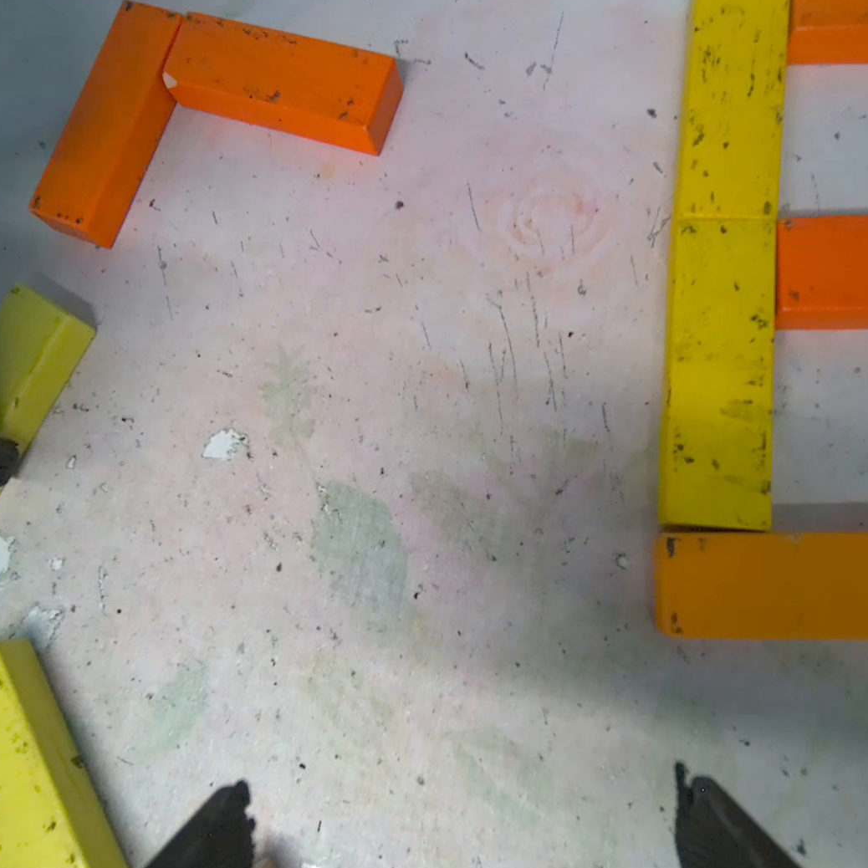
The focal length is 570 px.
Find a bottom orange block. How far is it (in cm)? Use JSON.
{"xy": [741, 585], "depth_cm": 16.1}
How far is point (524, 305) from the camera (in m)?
0.198
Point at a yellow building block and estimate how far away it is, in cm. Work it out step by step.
Pixel: (724, 254)
Opposite edges: (714, 527), (720, 220)
Span in pixels = √((720 − 714)² + (527 − 220)²) = 307 px
True span ≈ 9.0 cm
Depth = focal length × true span / span in pixels = 570 × 9.0 / 307 = 16.7 cm
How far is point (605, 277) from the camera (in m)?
0.195
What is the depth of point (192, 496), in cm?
20.6
